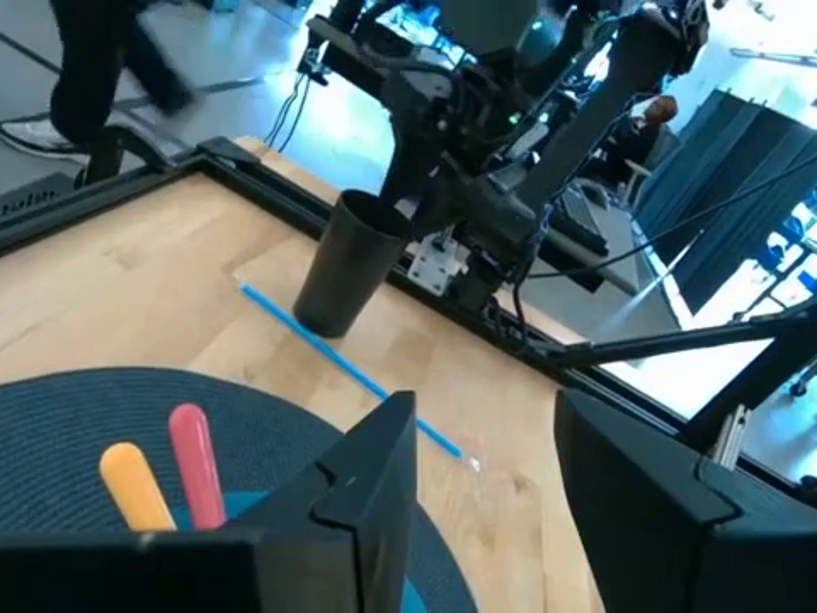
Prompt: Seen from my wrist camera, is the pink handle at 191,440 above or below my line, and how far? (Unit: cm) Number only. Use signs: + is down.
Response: 9.2

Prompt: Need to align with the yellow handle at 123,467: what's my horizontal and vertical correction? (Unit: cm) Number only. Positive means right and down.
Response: [-14.4, 8.9]

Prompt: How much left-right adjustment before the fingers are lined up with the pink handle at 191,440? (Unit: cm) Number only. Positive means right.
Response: -12.6

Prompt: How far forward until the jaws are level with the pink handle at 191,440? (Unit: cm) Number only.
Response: 12.9

